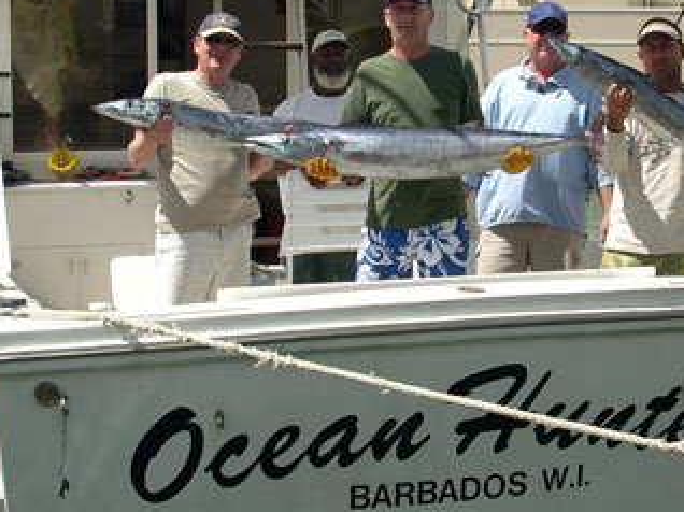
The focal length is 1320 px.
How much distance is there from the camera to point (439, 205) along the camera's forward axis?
17.4 feet

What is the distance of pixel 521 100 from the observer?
18.2 feet

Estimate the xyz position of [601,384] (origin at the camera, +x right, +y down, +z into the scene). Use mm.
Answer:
(952, 470, 4846)

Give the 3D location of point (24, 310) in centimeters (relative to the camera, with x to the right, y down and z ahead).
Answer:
(-109, 19, 460)

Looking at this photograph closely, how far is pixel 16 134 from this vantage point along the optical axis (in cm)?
788

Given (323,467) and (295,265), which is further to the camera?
(295,265)

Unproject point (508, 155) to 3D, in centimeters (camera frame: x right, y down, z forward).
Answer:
(61, -37, 482)

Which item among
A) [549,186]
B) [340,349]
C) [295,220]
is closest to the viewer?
[340,349]

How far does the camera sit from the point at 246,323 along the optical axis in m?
4.49

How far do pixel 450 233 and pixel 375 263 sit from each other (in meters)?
0.33

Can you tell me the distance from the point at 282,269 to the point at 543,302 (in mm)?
2981

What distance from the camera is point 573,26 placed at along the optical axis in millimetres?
45538

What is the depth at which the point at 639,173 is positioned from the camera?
217 inches

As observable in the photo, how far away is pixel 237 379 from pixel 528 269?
5.52ft

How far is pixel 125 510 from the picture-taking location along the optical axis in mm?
4613

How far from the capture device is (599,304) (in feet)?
15.6

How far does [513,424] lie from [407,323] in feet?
1.91

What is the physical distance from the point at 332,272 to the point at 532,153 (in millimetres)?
2141

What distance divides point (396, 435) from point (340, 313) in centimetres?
51

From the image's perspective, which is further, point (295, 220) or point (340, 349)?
point (295, 220)

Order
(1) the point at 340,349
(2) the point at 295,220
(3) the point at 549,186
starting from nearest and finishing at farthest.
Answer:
(1) the point at 340,349 → (3) the point at 549,186 → (2) the point at 295,220

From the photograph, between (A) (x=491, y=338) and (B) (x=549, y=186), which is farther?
(B) (x=549, y=186)

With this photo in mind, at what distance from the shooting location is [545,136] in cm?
487
